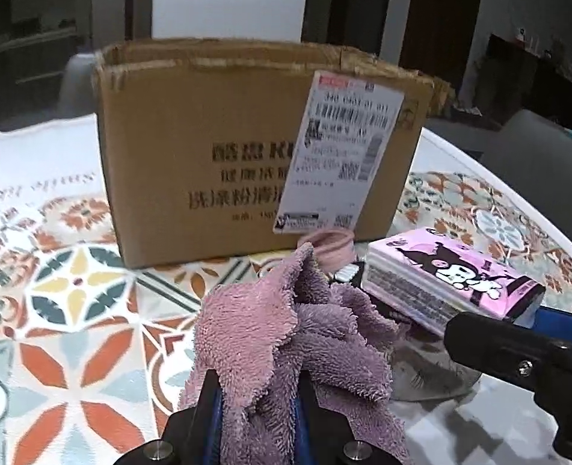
measured depth of the spot at pixel 322,464:
0.070 meters
fluffy purple terry towel position in the image:
292,342
